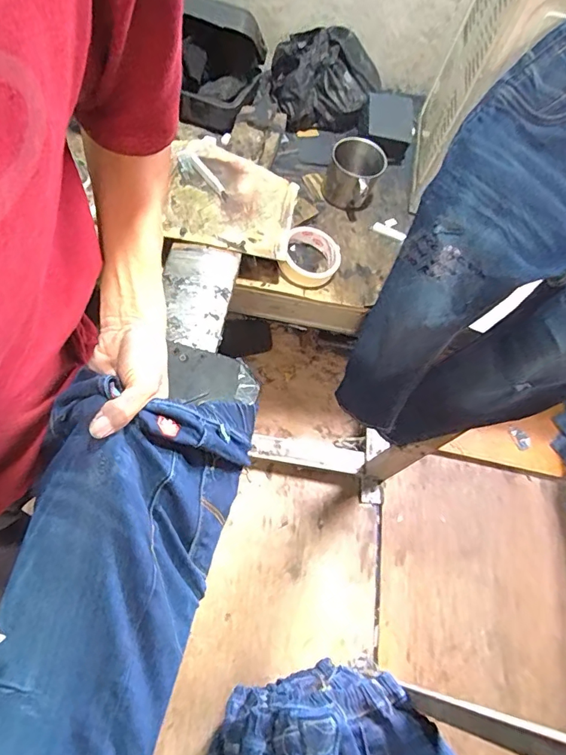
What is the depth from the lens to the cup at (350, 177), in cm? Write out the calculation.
Opposite edges: (368, 139), (336, 208)
Actual size across the line of sight ≈ 12.3 cm
Size in pixels = √((368 - 336)² + (208 - 139)²) = 76 px
Focal length ≈ 460 px
Distance from the camera = focal length × actual size / size in pixels = 460 × 12.3 / 76 = 74.4 cm
